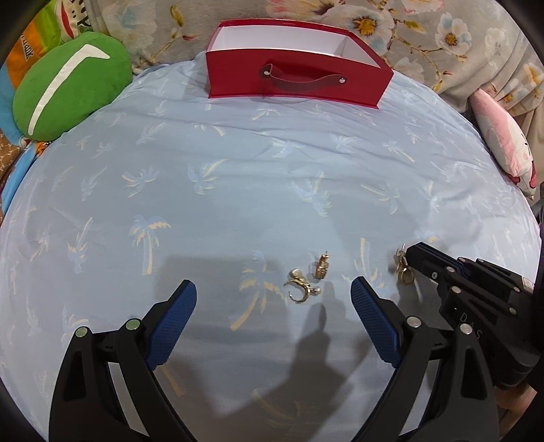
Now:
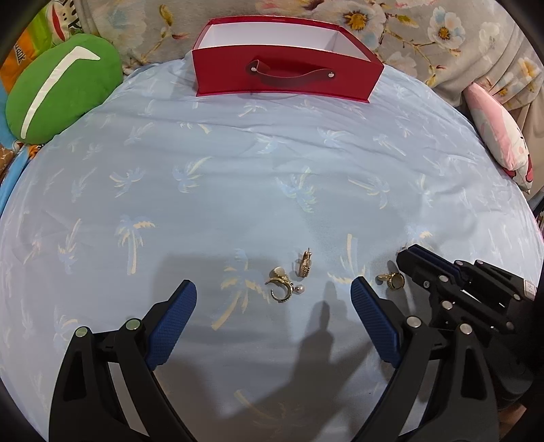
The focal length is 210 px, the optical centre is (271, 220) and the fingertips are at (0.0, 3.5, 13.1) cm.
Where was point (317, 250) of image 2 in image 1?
[333, 253]
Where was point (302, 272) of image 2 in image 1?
[319, 274]
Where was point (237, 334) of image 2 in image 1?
[255, 334]
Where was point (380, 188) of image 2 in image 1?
[391, 193]
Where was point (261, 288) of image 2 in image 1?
[280, 289]
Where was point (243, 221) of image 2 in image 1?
[260, 223]
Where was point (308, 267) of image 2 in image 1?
[325, 269]
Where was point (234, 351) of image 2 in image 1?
[251, 351]
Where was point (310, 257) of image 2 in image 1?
[327, 260]
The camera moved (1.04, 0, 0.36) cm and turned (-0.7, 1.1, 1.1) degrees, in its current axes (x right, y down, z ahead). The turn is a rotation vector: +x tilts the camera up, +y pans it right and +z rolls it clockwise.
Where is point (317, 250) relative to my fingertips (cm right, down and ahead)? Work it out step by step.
In image 1: (333, 253)
Lens distortion: too large to triangulate
Estimated depth ≈ 15.7 cm
Right of the camera = (x − centre x) × depth / focal length = (317 − 271) × 15.7 / 210 = 3.4 cm
Down from the camera = (y − centre y) × depth / focal length = (250 − 220) × 15.7 / 210 = 2.2 cm
From the fingertips = (right, down, depth) − fingertips = (3.4, 2.2, 15.7) − (0.0, 3.5, 13.1) = (3.4, -1.3, 2.6) cm
Would closing now pinch that exact spot? no
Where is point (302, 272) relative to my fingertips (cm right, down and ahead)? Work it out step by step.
In image 1: (319, 274)
Lens distortion: small
With the camera's turn undone = (319, 274) rotated by (0.7, -1.1, -1.1) degrees = (316, 270)
Disparity in x = 316 − 302 = 14 px
Pixels from centre = 316 − 271 = 45 px
Depth = (focal length × move right − pixels from centre × move ahead) / disparity = (210 × 1.04 − 45 × 0.36) / 14 = (218.4 − 16.2) / 14 = 202.2 / 14 = 14.4 cm
Right of the camera ≈ 2.2 cm
Down from the camera ≈ 3.7 cm
From the fingertips = (right, down, depth) − fingertips = (2.2, 3.7, 14.4) − (0.0, 3.5, 13.1) = (2.2, 0.2, 1.3) cm
Would closing now pinch that exact spot? maybe
